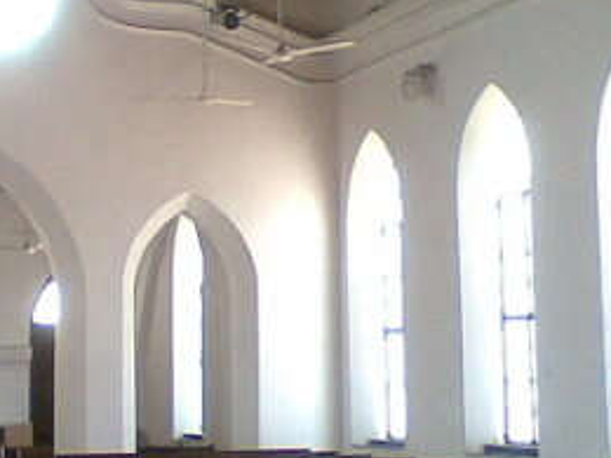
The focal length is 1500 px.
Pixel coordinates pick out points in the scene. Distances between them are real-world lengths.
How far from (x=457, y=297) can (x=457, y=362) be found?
1.91ft

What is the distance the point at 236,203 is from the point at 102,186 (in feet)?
4.73

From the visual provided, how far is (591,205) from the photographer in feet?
38.5

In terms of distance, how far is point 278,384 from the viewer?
51.2 ft

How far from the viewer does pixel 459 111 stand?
13.6m

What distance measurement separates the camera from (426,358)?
45.5 feet

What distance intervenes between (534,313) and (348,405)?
3.61m

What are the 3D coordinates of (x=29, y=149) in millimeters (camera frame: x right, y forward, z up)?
(-2731, 14752, 791)

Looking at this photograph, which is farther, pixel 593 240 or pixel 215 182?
pixel 215 182

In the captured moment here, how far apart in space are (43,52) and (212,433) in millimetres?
4836

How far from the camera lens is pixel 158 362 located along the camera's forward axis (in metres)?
21.1

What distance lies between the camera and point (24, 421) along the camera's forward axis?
68.0 feet

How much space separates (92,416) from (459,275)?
4.00 metres

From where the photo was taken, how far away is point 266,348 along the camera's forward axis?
1556cm

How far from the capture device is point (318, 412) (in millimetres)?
15821

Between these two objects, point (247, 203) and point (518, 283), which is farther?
point (247, 203)

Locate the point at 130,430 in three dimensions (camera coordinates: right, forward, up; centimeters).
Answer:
(-176, 1505, -204)

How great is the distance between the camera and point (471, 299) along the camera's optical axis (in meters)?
13.4

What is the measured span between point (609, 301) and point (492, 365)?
202 cm

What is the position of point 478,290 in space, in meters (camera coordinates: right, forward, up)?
(1.53, 13.45, -0.54)
